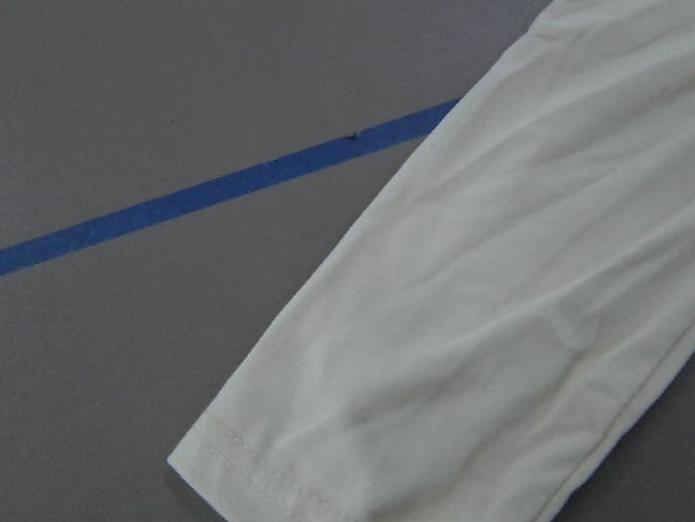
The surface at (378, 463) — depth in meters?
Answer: 0.171
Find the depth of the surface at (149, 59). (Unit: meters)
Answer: 0.228
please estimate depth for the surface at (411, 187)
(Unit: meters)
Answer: 0.200
